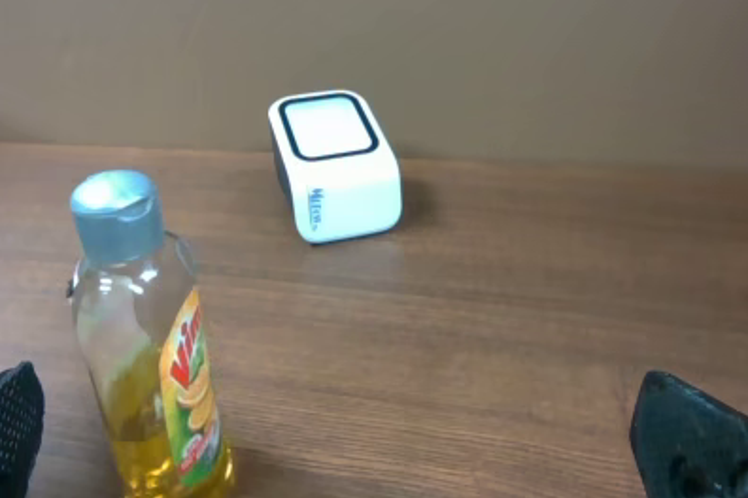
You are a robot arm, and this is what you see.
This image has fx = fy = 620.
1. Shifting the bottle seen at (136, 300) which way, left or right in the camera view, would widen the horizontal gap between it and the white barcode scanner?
Left.
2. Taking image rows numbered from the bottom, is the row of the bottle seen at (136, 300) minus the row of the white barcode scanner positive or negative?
Negative.
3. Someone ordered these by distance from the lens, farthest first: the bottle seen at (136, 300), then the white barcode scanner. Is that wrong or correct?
Wrong.
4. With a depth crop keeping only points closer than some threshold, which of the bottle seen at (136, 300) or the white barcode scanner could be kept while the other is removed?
The bottle.
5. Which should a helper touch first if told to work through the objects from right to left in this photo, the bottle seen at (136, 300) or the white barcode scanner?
The white barcode scanner.
